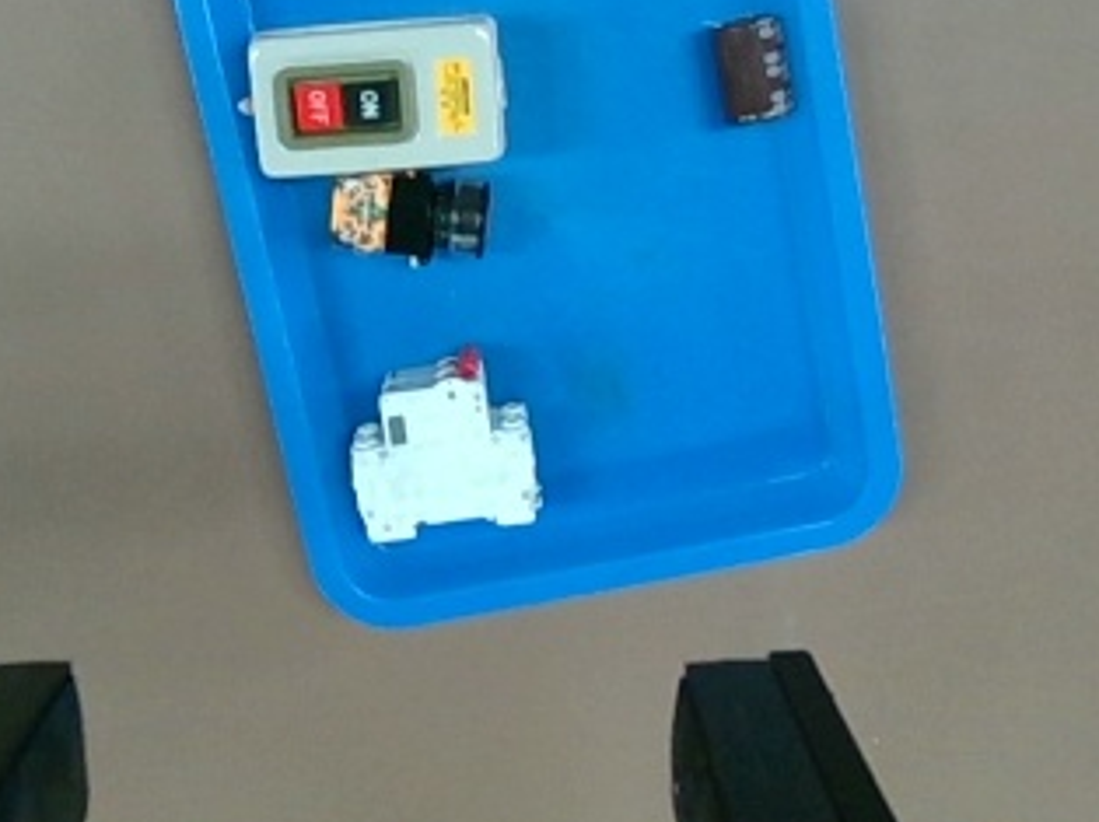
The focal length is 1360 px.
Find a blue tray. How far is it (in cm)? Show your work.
Position in the image: (670, 292)
Edges: (241, 273), (851, 147)
Span in the image = sqrt((851 - 241)^2 + (273 - 147)^2) = 623 px
True span ≈ 26.1 cm
Distance = focal length * true span / span in the image = 1360 * 26.1 / 623 = 57.0 cm
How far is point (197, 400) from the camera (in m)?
0.618
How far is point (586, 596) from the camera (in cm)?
63.5
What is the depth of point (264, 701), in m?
0.646
